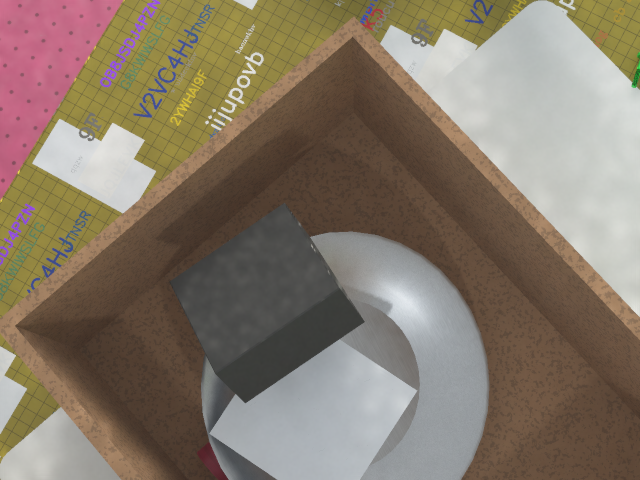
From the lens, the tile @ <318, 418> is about 29.9 inches away.
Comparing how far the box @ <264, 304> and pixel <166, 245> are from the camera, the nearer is the box @ <264, 304>.
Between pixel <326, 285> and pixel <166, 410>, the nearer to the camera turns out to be pixel <326, 285>.
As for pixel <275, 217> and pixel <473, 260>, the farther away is pixel <473, 260>.
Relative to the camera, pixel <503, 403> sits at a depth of 33.8 inches.
